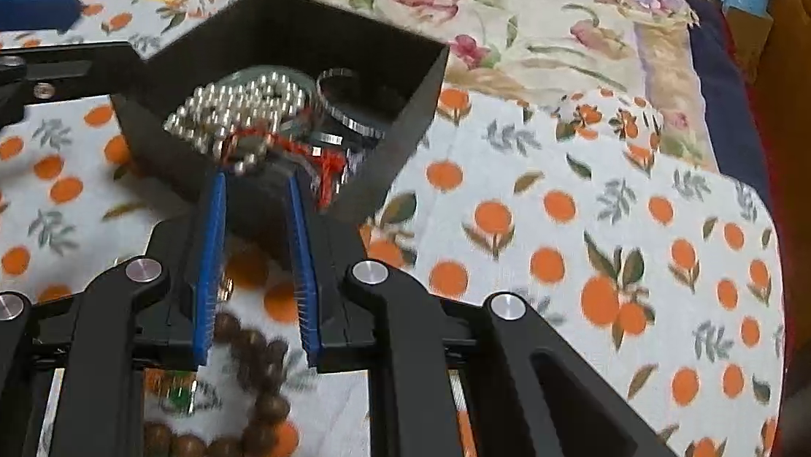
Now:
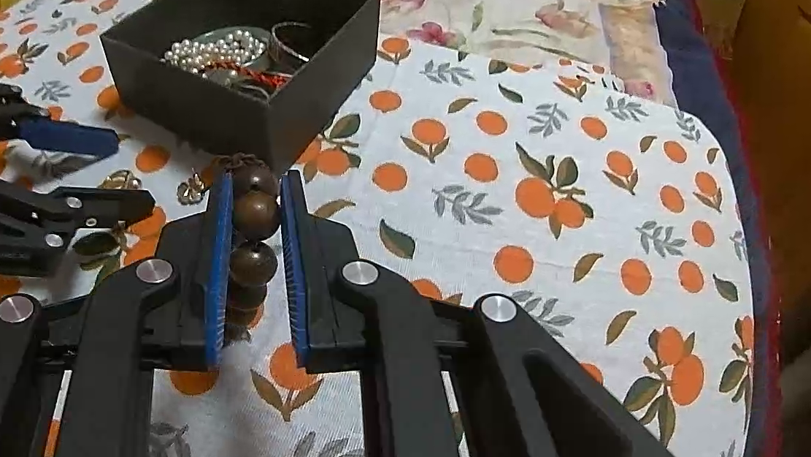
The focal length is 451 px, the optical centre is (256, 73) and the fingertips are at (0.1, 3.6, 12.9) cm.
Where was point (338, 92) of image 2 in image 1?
[392, 164]
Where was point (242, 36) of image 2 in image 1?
[278, 80]
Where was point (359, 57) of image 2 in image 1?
[418, 120]
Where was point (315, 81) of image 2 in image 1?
[375, 162]
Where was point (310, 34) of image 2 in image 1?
[360, 87]
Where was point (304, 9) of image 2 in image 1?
[351, 51]
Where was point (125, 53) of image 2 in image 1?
[140, 112]
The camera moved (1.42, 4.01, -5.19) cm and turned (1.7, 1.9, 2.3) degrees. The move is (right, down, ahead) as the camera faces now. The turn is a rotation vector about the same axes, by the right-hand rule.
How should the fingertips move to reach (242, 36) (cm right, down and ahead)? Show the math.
Match in image 1: (278, 80)
Lens distortion: small
Corrected for the turn = (278, 80) rotated by (-1.7, -1.9, -2.3) degrees = (264, 93)
Parallax in y = 93 − 36 = 57 px
Pixels from centre = 93 − 73 = 20 px
Depth = (focal length × move down − pixels from centre × move ahead) / parallax = (451 × 4.01 − 20 × (-5.19)) / 57 = (1808.51 − (-103.8)) / 57 = 1912.31 / 57 = 33.5 cm
Right of the camera = (x − centre x) × depth / focal length = (242 − 256) × 33.5 / 451 = -1.0 cm
Down from the camera = (y − centre y) × depth / focal length = (36 − 73) × 33.5 / 451 = -2.7 cm
From the fingertips = (right, down, depth) − fingertips = (-1.0, -2.7, 33.5) − (0.1, 3.6, 12.9) = (-1.1, -6.3, 20.6) cm
Would the fingertips close on that exact spot? no
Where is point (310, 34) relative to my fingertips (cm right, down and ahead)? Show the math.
Match in image 1: (360, 87)
Lens distortion: small
Corrected for the turn = (360, 87) rotated by (-1.7, -1.9, -2.3) degrees = (345, 96)
Parallax in y = 96 − 34 = 62 px
Pixels from centre = 96 − 73 = 23 px
Depth = (focal length × move down − pixels from centre × move ahead) / parallax = (451 × 4.01 − 23 × (-5.19)) / 62 = (1808.51 − (-119.37)) / 62 = 1927.88 / 62 = 31.1 cm
Right of the camera = (x − centre x) × depth / focal length = (310 − 256) × 31.1 / 451 = 3.7 cm
Down from the camera = (y − centre y) × depth / focal length = (34 − 73) × 31.1 / 451 = -2.7 cm
From the fingertips = (right, down, depth) − fingertips = (3.7, -2.7, 31.1) − (0.1, 3.6, 12.9) = (3.6, -6.3, 18.2) cm
Would the fingertips close on that exact spot? no
